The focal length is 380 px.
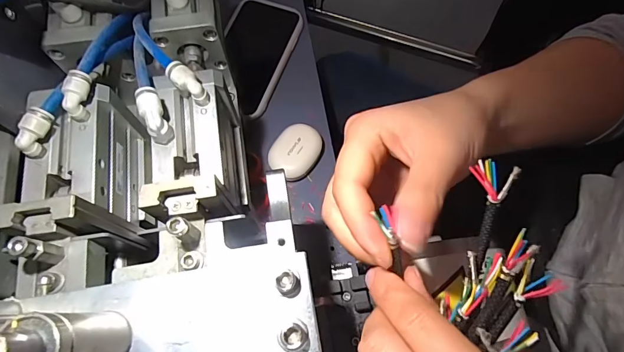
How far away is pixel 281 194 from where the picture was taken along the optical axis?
0.708 feet

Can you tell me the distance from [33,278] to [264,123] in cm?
25.7

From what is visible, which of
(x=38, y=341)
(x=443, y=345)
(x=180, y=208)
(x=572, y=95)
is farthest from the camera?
(x=572, y=95)

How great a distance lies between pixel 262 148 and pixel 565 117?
26.4cm

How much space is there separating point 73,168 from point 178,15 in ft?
0.404

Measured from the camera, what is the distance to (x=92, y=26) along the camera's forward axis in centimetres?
25.6

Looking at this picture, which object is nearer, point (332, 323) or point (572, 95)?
point (332, 323)

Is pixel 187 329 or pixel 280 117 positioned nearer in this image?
pixel 187 329

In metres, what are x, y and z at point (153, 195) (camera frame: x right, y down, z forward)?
(-0.080, 0.010, 0.191)

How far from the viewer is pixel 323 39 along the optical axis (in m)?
0.932

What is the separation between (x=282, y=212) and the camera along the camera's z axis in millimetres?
209

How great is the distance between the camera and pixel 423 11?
1259 millimetres

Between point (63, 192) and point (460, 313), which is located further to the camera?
point (63, 192)

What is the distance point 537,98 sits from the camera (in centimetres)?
23.5

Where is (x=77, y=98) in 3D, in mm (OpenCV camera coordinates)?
(-133, -44, 214)

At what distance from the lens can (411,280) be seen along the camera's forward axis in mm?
165

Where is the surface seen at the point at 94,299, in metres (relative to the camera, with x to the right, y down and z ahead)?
(-0.084, 0.048, 0.146)

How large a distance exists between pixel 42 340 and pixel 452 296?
0.609 ft

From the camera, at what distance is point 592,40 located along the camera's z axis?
0.883 ft

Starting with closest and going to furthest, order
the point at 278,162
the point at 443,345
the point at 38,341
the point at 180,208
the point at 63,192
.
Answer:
the point at 38,341 → the point at 443,345 → the point at 180,208 → the point at 63,192 → the point at 278,162

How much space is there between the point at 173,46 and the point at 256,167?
0.148 metres

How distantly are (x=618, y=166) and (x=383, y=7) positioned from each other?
114.4cm

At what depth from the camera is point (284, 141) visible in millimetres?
379
